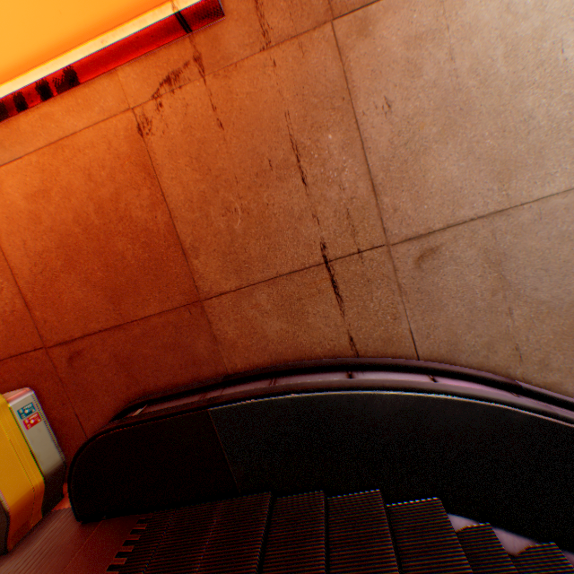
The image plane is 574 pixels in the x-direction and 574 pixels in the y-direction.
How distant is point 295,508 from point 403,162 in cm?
235

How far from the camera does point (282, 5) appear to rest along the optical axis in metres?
1.86

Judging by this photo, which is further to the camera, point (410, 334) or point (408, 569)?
point (410, 334)

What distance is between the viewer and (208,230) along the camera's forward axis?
2.18 metres

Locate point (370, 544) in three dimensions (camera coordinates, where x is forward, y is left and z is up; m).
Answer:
(1.52, -0.45, -1.37)

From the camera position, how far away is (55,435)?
97.1 inches

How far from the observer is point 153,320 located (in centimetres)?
237

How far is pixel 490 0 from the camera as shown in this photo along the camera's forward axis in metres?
1.73

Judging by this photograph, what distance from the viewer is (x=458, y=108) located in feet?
6.07

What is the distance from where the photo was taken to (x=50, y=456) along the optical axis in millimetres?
2391

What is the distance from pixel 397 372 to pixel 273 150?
1792 millimetres

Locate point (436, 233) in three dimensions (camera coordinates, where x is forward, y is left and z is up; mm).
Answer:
(2002, -1042, 372)

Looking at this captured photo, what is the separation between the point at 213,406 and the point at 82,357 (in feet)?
4.81

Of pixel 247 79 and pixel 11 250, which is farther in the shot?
pixel 11 250

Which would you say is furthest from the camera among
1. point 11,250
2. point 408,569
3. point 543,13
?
point 11,250

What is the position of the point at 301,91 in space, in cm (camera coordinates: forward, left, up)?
(194, -10, 132)

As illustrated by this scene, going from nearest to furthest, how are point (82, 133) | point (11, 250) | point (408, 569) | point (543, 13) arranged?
point (408, 569), point (543, 13), point (82, 133), point (11, 250)

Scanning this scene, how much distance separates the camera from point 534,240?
1940mm

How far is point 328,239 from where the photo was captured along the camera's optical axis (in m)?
2.09

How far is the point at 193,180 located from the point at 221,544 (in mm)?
2346

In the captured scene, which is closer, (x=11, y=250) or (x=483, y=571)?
(x=483, y=571)

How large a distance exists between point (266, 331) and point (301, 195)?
1063 millimetres

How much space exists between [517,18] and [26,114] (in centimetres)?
341
